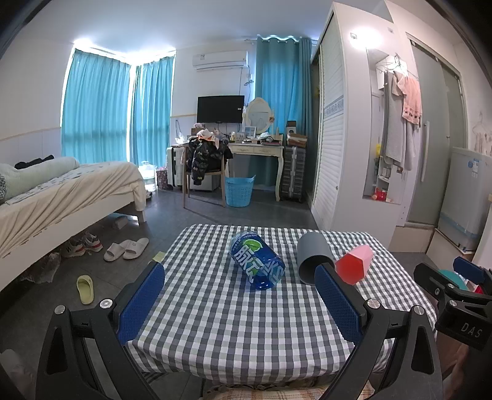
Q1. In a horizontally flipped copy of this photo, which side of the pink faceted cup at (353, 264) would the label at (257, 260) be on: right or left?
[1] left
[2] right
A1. 2

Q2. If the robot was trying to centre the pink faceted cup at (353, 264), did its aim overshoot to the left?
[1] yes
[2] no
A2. 1

